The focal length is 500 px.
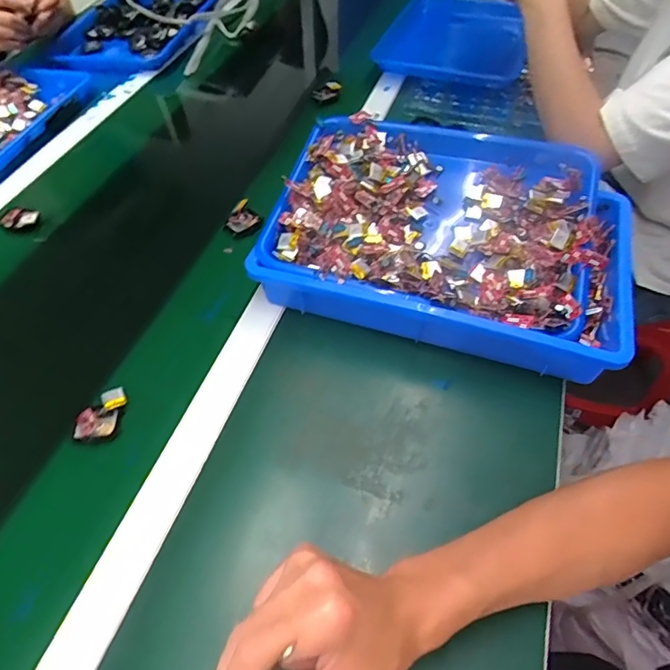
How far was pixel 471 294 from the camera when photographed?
50.8cm

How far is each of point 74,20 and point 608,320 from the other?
1.185 meters

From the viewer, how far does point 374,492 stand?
0.423m

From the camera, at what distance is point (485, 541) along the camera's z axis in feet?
1.173

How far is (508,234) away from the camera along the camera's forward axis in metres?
0.522

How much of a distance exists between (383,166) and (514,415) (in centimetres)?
31.1

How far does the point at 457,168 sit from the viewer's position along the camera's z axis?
1.975 feet

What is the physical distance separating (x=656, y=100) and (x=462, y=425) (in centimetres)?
46.0

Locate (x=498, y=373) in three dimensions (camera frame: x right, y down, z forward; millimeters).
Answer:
(163, 39, 492)

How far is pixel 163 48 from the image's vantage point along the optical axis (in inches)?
35.95

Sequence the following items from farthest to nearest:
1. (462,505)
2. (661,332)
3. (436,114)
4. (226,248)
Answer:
1. (661,332)
2. (436,114)
3. (226,248)
4. (462,505)

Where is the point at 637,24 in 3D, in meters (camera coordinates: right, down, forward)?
(0.515, -0.529, 0.843)

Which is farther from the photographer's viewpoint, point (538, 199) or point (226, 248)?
point (226, 248)

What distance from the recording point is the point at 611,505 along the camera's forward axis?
0.369m

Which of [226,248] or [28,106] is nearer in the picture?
[226,248]

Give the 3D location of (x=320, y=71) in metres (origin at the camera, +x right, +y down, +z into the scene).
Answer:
(-0.048, -0.876, 1.646)

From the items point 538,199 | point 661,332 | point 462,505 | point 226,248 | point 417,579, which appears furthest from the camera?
point 661,332

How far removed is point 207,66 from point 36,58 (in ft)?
1.374

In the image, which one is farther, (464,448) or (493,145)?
(493,145)

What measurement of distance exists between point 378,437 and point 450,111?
1.883 ft

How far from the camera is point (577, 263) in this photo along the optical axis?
48.5 centimetres

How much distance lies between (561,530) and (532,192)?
357mm

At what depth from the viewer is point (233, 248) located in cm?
61.9
